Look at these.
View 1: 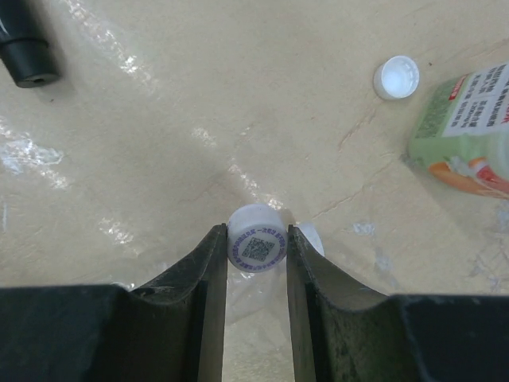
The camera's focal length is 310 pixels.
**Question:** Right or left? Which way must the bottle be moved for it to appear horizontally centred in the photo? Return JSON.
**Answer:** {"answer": "left"}

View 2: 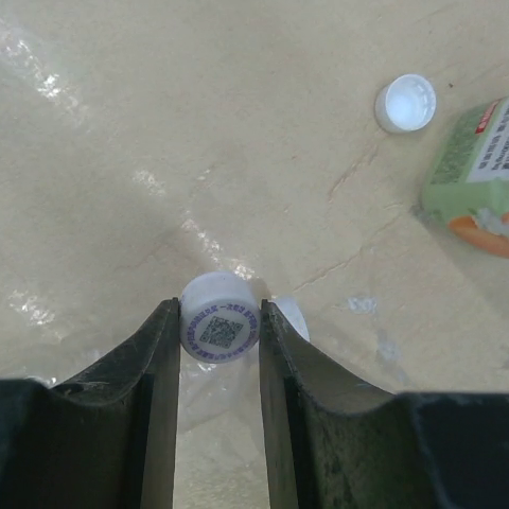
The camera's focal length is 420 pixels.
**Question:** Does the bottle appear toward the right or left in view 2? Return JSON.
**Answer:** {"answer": "right"}

